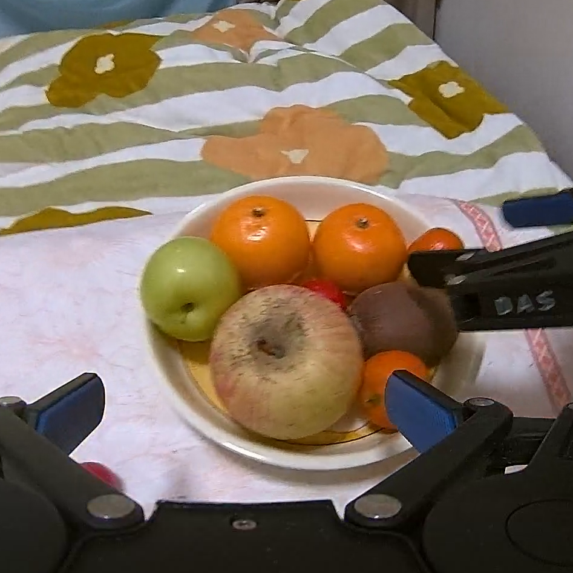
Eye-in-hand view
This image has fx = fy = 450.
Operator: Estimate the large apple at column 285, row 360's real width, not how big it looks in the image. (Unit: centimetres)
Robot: Somewhere near 6.9 centimetres.
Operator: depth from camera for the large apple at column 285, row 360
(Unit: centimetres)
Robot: Approximately 19.0 centimetres.
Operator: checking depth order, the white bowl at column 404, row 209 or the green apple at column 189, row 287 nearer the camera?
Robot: It's the green apple.
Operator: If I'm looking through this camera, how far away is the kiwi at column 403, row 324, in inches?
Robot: About 8.9 inches.
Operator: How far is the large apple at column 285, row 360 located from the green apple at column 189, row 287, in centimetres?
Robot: Best guess: 6.3 centimetres.
